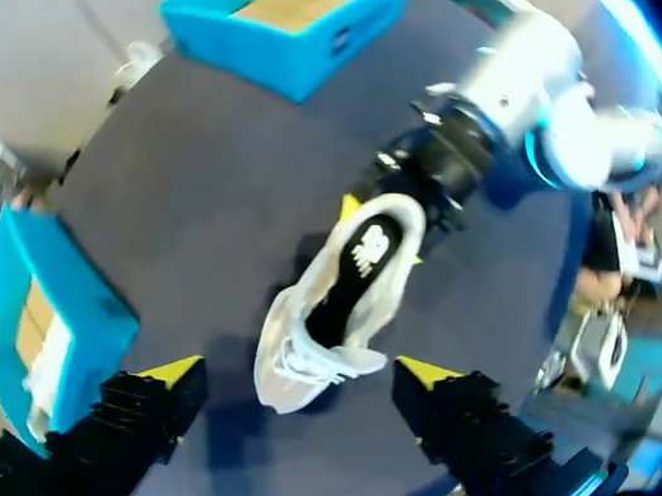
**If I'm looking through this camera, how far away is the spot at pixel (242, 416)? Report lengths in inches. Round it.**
12 in or so.

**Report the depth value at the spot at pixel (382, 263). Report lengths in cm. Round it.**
Close to 32 cm.

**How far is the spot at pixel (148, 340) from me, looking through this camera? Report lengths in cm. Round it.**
I'd estimate 31 cm.

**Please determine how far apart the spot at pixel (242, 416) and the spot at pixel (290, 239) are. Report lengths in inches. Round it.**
approx 10 in

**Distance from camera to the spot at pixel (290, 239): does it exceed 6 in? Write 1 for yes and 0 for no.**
1

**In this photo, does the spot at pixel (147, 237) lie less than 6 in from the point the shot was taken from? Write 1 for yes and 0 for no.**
0

